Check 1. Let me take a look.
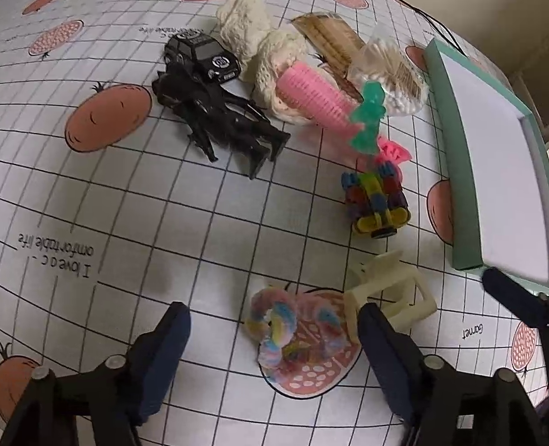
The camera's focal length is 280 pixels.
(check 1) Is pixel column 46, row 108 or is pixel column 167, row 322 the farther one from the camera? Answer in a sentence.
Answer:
Of pixel column 46, row 108 and pixel column 167, row 322, the one farther from the camera is pixel column 46, row 108.
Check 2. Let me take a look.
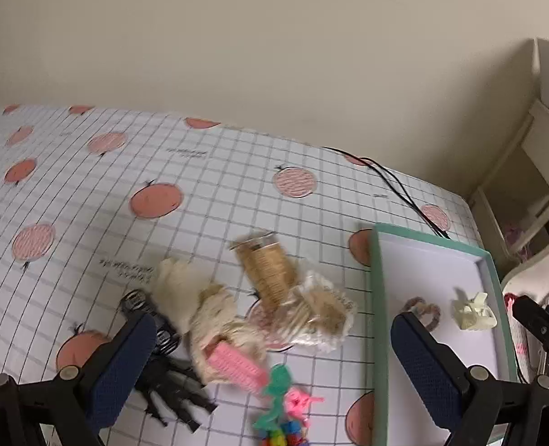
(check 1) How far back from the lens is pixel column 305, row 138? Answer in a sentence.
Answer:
The estimated depth of pixel column 305, row 138 from the camera is 17.4 centimeters.
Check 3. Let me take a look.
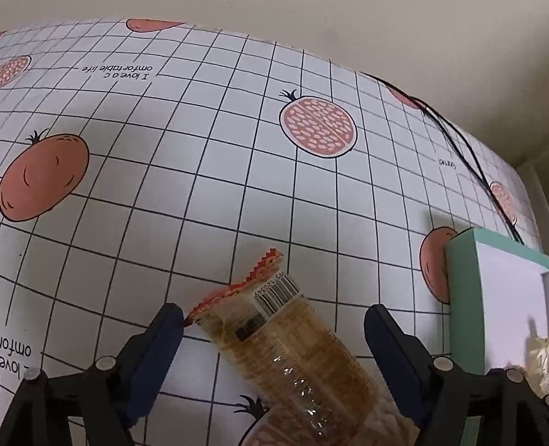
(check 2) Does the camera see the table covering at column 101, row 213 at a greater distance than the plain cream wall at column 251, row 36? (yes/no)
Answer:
no
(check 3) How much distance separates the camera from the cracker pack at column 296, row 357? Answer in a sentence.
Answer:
Relative to the camera, the cracker pack at column 296, row 357 sits at a depth of 10.3 centimeters.
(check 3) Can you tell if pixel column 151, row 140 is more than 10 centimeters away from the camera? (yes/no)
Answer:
yes
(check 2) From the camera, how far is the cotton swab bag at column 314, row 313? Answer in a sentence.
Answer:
Along the camera's viewing axis, the cotton swab bag at column 314, row 313 is 24.3 centimeters out.
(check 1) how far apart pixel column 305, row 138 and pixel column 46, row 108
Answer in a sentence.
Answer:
The distance from pixel column 305, row 138 to pixel column 46, row 108 is 19.6 centimeters.
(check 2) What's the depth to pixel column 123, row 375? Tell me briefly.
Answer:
The scene depth at pixel column 123, row 375 is 7.3 centimeters.
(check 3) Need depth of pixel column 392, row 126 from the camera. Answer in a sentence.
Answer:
From where the picture was taken, pixel column 392, row 126 is about 23.5 centimeters away.
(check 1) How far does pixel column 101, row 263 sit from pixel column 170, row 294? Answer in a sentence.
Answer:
From pixel column 170, row 294 to pixel column 101, row 263 it is 4.3 centimeters.
